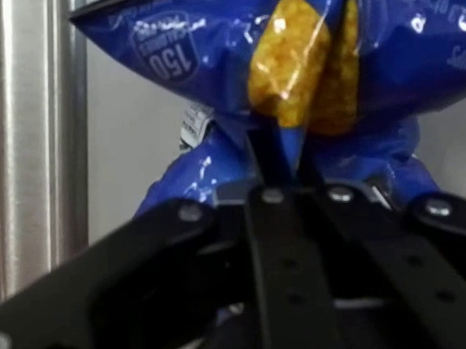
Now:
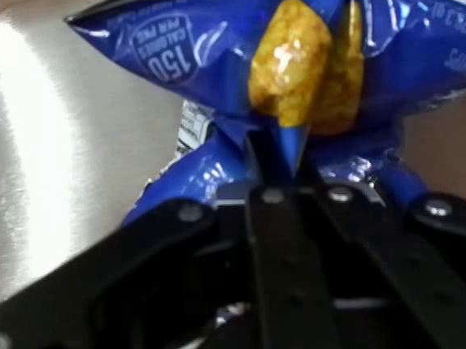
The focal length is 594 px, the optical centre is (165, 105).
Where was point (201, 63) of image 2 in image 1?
moved
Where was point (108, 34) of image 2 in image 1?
moved
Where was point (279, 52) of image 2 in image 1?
moved
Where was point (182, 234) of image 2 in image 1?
on the gripper
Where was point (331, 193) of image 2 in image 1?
on the gripper
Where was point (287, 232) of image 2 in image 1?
on the gripper
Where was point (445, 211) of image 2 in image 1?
on the gripper
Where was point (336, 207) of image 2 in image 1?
on the gripper
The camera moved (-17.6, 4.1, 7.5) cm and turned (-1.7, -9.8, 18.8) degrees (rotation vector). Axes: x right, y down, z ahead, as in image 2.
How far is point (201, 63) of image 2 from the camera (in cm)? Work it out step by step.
Match in image 1: it moved, so can't triangulate
Depth by eye ≈ 14.5 cm
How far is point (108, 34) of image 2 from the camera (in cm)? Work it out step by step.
Match in image 1: it moved, so can't triangulate
Depth by eye ≈ 15.2 cm
